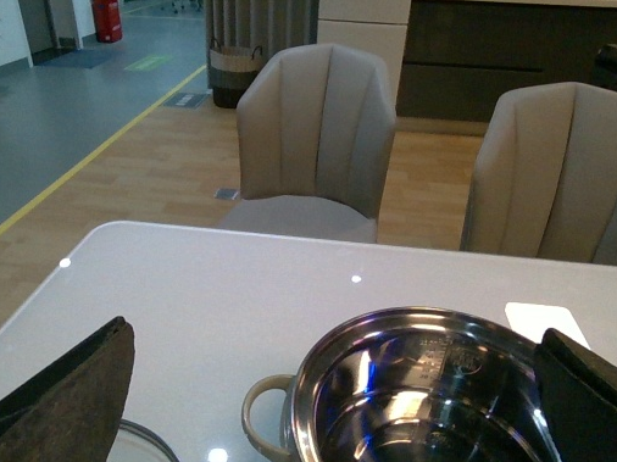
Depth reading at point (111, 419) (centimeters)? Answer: 8.8 centimeters.
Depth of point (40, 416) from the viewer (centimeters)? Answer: 6.8 centimeters.
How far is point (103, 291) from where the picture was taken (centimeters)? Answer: 68.5 centimeters.
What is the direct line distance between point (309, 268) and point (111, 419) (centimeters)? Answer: 67.5 centimeters.
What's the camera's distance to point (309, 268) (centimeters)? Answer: 76.1 centimeters.
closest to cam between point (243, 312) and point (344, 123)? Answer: Point (243, 312).
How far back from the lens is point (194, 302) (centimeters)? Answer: 67.6 centimeters.
